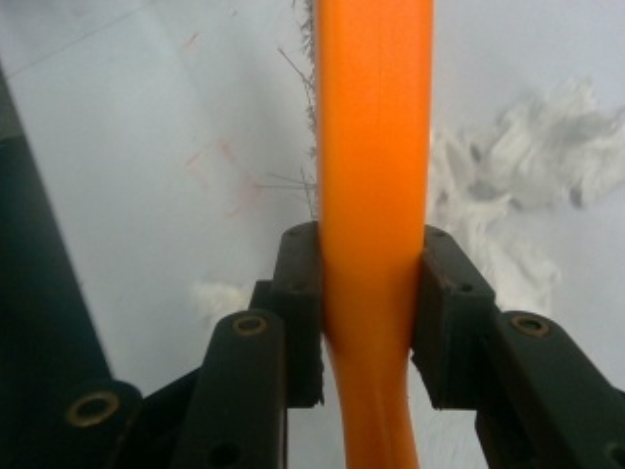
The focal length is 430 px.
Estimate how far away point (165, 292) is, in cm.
23.1
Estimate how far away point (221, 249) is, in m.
0.233
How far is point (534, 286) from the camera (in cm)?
21.4
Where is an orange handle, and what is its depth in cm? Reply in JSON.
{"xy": [374, 43], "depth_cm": 7.8}
